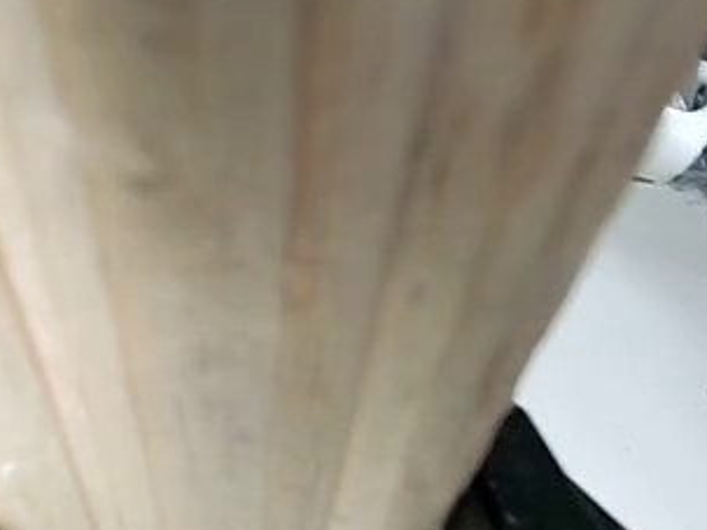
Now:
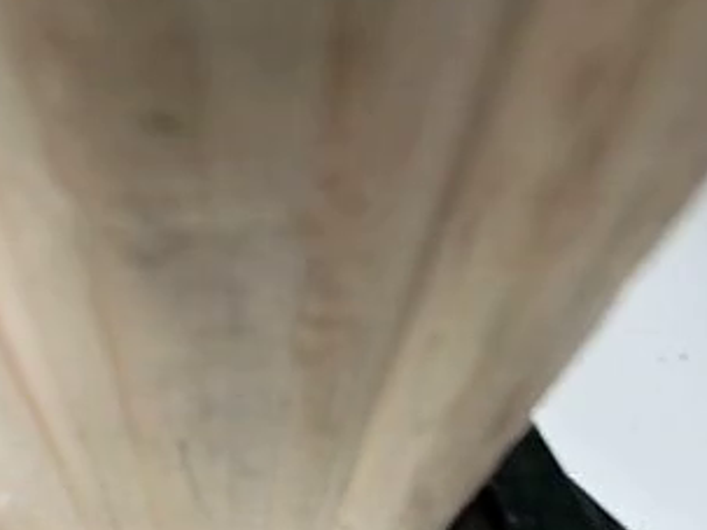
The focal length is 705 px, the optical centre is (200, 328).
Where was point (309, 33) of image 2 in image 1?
moved
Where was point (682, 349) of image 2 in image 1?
out of view
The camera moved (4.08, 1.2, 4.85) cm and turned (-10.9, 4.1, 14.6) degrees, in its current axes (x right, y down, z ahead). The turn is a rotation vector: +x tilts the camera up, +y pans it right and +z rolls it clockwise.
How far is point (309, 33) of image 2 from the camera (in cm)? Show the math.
Match in image 1: it moved, so can't triangulate
Depth by eye ≈ 3.5 cm
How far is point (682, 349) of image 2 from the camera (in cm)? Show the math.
Match in image 1: out of view, so can't triangulate
Depth by eye ≈ 25.5 cm
